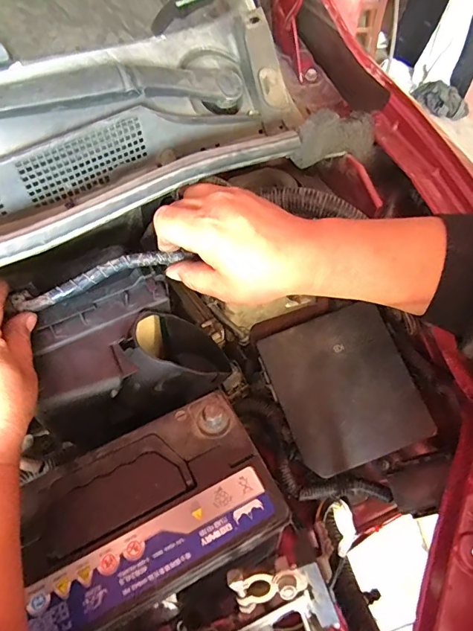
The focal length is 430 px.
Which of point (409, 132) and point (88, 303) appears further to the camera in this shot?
point (409, 132)

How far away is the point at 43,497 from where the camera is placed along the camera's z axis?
336 mm

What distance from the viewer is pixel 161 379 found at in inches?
15.66

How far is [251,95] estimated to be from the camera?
49.1cm

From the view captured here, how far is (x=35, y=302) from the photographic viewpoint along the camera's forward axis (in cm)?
36.6

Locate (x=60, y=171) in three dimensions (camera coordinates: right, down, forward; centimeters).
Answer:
(-16.3, -13.3, 39.6)

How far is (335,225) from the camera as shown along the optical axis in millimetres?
350

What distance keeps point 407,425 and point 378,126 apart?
0.340m

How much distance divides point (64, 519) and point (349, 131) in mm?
451

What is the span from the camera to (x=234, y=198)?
346mm

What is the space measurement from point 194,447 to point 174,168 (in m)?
0.238

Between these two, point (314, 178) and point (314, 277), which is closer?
point (314, 277)

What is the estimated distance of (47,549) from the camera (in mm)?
316

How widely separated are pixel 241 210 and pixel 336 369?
22.8 centimetres

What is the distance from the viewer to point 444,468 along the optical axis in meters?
0.439

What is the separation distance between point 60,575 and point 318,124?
1.462ft

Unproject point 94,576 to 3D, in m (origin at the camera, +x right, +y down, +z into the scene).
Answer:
(-0.101, 0.185, 0.304)

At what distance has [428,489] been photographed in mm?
441

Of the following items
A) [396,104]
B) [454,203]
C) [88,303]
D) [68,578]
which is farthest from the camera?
[396,104]

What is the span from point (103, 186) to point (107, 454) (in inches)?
10.05

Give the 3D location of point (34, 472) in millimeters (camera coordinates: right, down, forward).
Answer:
(-208, 162, 440)

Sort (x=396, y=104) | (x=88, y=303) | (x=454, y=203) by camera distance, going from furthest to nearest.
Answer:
(x=396, y=104)
(x=454, y=203)
(x=88, y=303)

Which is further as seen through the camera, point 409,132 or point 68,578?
point 409,132
